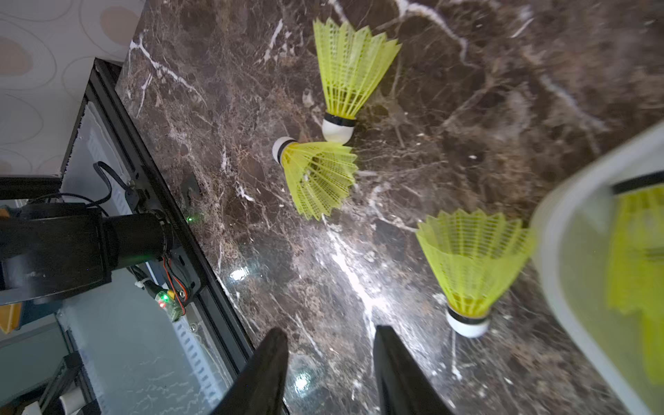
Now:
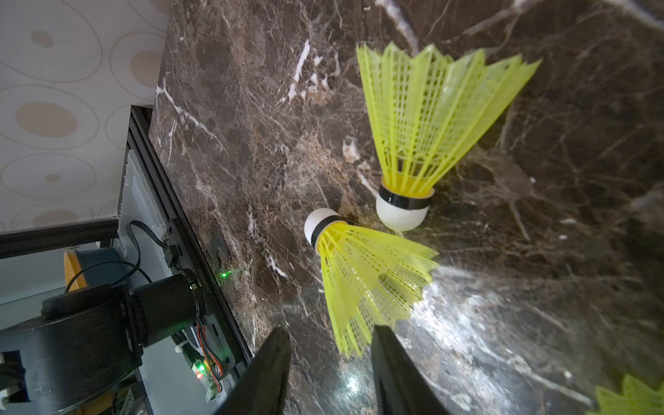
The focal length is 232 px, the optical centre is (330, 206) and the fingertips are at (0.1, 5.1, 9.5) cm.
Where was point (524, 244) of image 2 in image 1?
[402, 150]
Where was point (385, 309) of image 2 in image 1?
[325, 203]
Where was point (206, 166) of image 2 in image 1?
[183, 116]
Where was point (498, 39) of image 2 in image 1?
[392, 34]
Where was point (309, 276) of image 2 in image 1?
[273, 196]
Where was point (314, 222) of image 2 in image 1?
[278, 145]
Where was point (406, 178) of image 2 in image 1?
[338, 103]
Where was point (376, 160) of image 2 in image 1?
[324, 104]
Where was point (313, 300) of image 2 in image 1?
[274, 214]
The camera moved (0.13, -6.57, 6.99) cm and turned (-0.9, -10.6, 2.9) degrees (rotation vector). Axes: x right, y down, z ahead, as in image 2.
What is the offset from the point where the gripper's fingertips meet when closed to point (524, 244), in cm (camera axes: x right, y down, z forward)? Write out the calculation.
Same point in image 1: (402, 150)
Lens distortion: small, but non-square pixels can throw off triangulation
Depth by eye ≈ 10.6 cm
Right of the camera = (x - centre x) * depth / focal length = (524 - 330) * 10.6 / 232 = 8.9 cm
Down from the camera = (y - centre y) * depth / focal length = (244 - 206) * 10.6 / 232 = 1.7 cm
From the fingertips = (right, down, depth) - fingertips = (8.9, 1.7, 10.6) - (0.1, 5.1, 9.5) = (8.8, -3.4, 1.1) cm
Between the fingers? no
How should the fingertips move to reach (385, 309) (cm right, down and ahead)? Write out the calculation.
Same point in image 1: (325, 203)
Lens distortion: small, but non-square pixels can throw off triangulation
Depth by eye ≈ 14.2 cm
Right of the camera ≈ 3.3 cm
Down from the camera ≈ 5.9 cm
From the fingertips = (right, down, depth) - fingertips = (3.3, 5.9, 14.2) - (0.1, 5.1, 9.5) = (3.2, 0.8, 4.7) cm
Between the fingers? no
